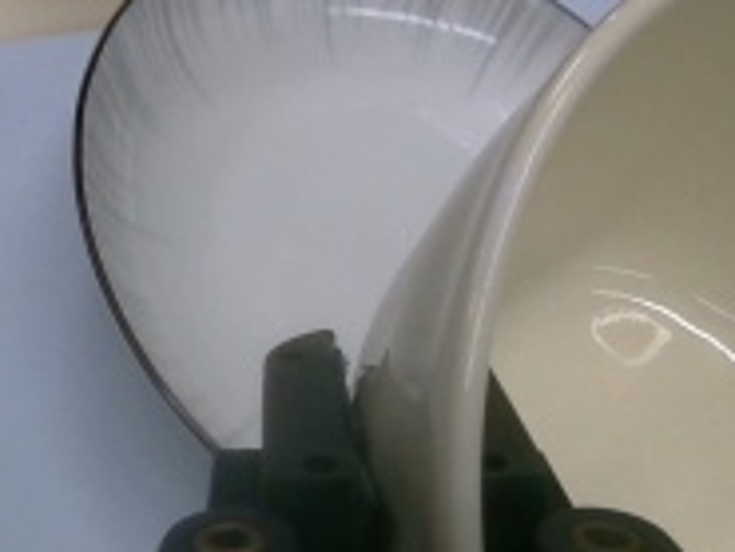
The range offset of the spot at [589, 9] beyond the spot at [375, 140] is 8.1 centimeters.
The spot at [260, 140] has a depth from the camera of 22.0 centimeters.
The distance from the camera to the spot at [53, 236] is 18.7 centimeters.
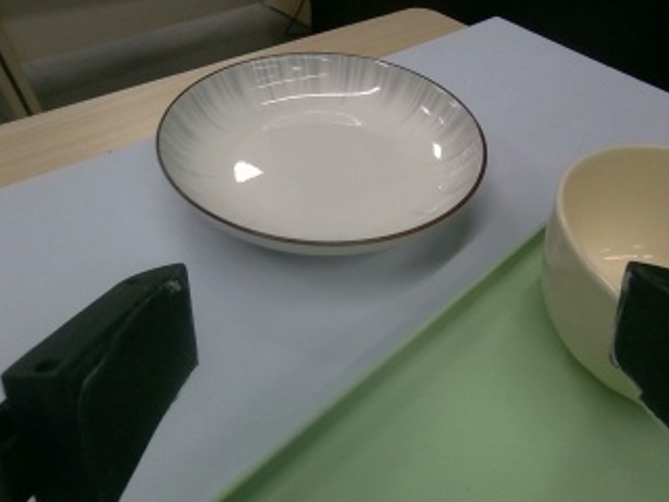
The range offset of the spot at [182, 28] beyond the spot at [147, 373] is 139.3 centimeters.
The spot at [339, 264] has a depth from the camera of 22.9 centimeters.
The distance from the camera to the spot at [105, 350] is 6.6 centimeters.
